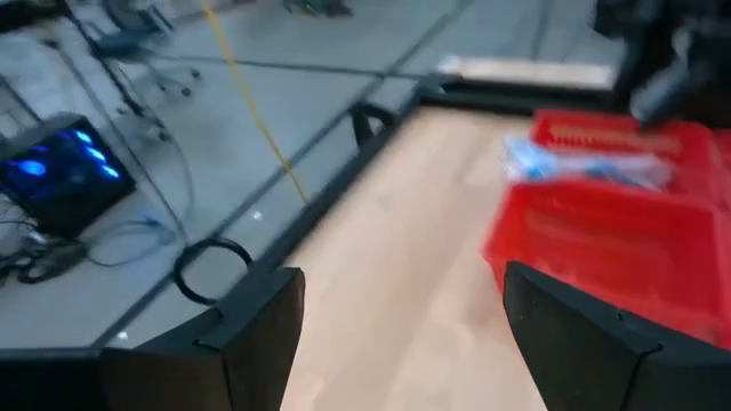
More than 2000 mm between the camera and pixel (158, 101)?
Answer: Yes.
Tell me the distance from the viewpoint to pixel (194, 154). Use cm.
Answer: 235.8 cm.
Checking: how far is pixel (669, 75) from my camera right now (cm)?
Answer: 27.7 cm.
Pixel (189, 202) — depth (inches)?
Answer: 77.9 in.
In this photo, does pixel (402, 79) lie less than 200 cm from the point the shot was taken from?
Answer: No.
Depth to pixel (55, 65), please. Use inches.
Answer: 130.2 in.
